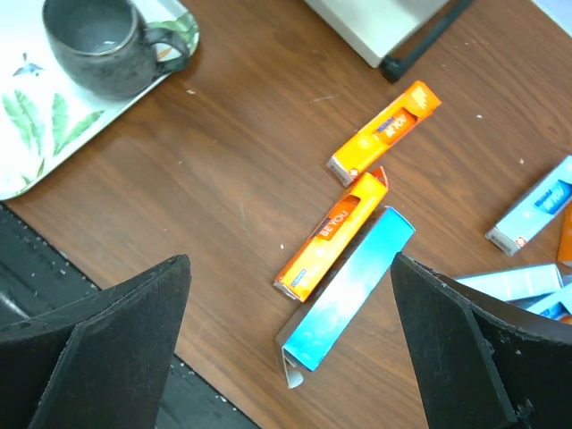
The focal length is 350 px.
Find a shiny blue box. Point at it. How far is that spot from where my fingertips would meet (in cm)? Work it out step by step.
Where the fingertips would meet: at (289, 262), depth: about 14.9 cm
Shiny blue box: at (308, 335), depth: about 34.4 cm
Forward = object depth - fingertip depth = 34.4 - 14.9 = 19.5 cm
Right of the fingertips: about 1.7 cm
Down from the fingertips: about 9.5 cm
Distance = sqrt(forward^2 + right^2 + down^2) = sqrt(19.5^2 + 1.7^2 + 9.5^2) = 21.8 cm
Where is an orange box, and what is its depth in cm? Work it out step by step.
Location: (414, 106)
Edges: (372, 120), (393, 144)
Size in pixels = sqrt((393 - 372)^2 + (144 - 120)^2) = 32 px
True size: about 3.9 cm
Depth = focal length * true size / size in pixels = 350 * 3.9 / 32 = 42.7 cm
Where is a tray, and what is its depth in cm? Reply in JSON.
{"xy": [50, 116], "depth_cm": 38.1}
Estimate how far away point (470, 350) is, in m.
0.08
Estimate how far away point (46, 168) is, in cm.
37.2
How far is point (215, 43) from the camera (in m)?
0.43
